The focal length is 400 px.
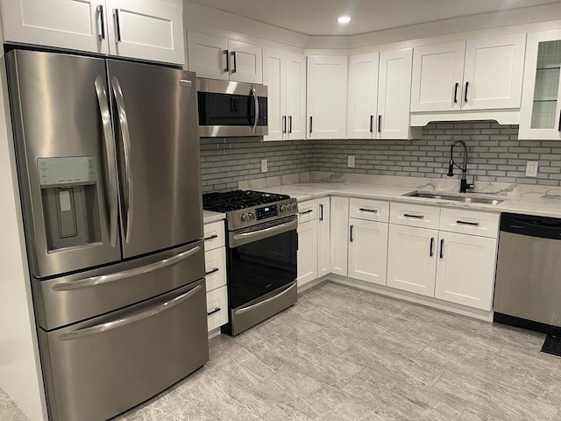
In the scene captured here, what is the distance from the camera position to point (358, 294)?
3740 mm

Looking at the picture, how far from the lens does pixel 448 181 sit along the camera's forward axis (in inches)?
147

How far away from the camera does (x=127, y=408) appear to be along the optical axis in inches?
83.5

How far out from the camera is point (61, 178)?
1751 millimetres

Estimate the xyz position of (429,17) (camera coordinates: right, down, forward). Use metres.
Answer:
(1.18, -1.52, 3.19)

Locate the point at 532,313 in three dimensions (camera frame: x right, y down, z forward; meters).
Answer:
(1.82, 0.74, 2.92)

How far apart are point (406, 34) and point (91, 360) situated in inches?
132

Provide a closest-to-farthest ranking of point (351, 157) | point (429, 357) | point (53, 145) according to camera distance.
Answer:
point (53, 145) → point (429, 357) → point (351, 157)

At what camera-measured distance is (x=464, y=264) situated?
315cm

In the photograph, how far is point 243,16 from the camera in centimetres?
309

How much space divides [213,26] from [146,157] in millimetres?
1389

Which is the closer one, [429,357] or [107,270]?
[107,270]

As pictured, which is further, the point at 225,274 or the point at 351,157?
the point at 351,157

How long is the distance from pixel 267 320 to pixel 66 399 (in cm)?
160

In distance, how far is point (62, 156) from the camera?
1.73 metres

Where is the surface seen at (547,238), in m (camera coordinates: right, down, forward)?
(1.83, 0.19, 2.78)

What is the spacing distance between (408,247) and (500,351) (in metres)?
1.03

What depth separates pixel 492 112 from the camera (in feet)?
10.4

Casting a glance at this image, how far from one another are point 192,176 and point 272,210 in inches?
36.2

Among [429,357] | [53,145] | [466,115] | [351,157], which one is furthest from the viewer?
[351,157]

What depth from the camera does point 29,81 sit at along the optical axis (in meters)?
1.62

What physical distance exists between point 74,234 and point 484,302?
112 inches

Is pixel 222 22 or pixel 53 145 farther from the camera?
pixel 222 22
